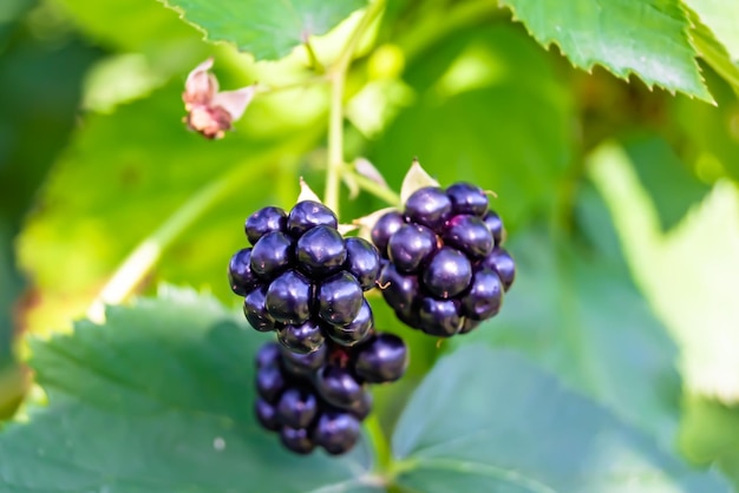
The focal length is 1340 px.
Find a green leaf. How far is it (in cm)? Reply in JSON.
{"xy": [149, 194], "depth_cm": 23.8}
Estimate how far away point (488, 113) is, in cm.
23.1
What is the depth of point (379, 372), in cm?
16.1
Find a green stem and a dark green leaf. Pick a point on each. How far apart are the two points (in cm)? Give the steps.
Green stem: at (180, 224), depth ≈ 21.0 cm
Dark green leaf: at (589, 330), depth ≈ 24.1 cm
Offset across the image ≈ 7.2 cm
Depth offset = 24.1 - 21.0 = 3.1 cm
Straight-line distance = √(offset across the image² + depth offset²) = √(7.2² + 3.1²) = 7.8 cm
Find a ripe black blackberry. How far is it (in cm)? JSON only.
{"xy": [444, 260], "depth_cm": 15.5}
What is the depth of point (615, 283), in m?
0.25
